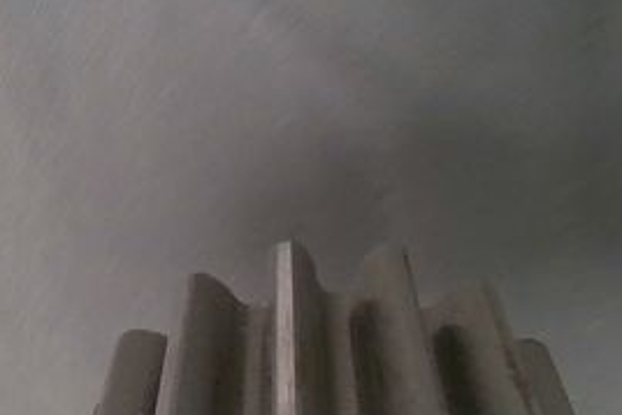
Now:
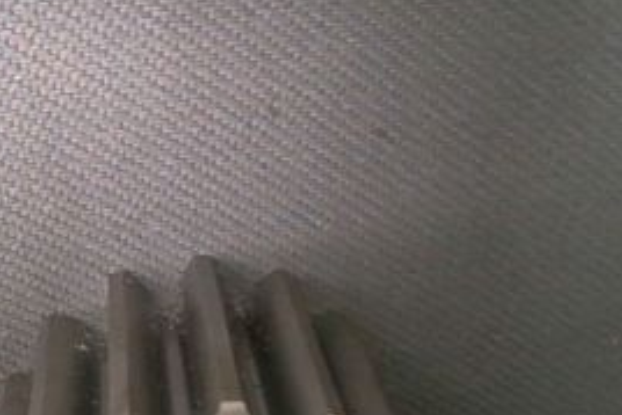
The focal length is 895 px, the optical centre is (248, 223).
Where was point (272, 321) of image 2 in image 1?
on the gripper
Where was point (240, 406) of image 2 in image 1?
moved
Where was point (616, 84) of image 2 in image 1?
out of view
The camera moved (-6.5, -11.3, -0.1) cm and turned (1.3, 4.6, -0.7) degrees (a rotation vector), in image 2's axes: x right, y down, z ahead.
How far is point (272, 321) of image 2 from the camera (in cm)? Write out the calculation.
Match in image 1: it moves with the camera, so can't triangulate
Depth ≈ 8.6 cm
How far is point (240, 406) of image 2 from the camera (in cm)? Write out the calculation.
Match in image 1: it moved, so can't triangulate
Depth ≈ 7.0 cm
